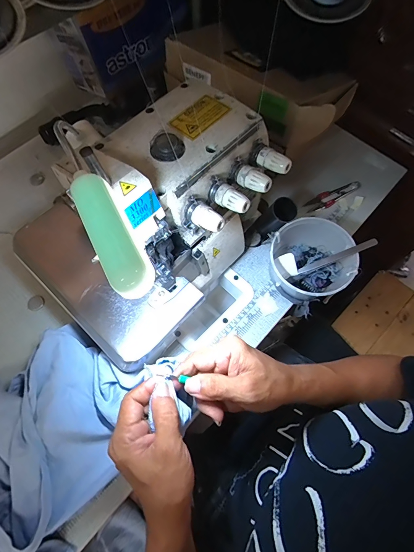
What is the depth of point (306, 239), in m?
0.40
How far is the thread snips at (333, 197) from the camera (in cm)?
52.3
